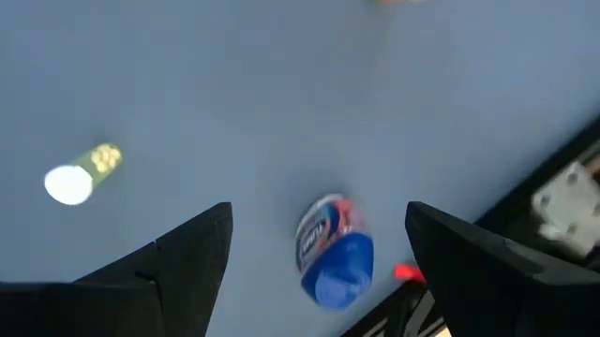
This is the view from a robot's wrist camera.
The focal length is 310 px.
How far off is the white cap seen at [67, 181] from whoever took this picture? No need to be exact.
approximately 8 inches
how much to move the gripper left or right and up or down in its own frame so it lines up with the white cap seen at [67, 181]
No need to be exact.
7 inches to the left and 1 inch down
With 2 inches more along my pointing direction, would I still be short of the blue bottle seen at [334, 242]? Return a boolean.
true
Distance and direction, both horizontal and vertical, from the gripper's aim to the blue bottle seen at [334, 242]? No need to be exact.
1 inch to the right and 3 inches down
